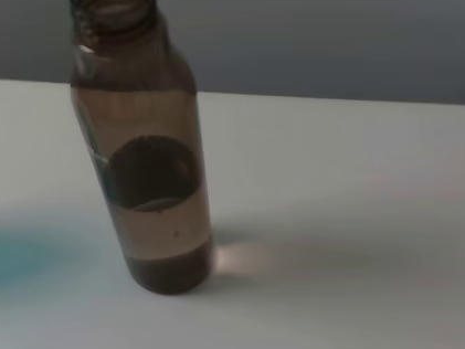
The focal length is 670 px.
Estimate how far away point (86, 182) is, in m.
0.519
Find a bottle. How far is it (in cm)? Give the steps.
Pixel: (135, 91)
Opposite edges: (85, 139), (199, 127)
Span in pixels = sqrt((199 - 85)^2 + (139 - 127)^2) = 115 px
True span: about 5.9 cm
Depth = focal length * true span / span in pixels = 670 * 5.9 / 115 = 34.4 cm
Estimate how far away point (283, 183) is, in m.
0.515
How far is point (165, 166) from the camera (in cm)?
35.5
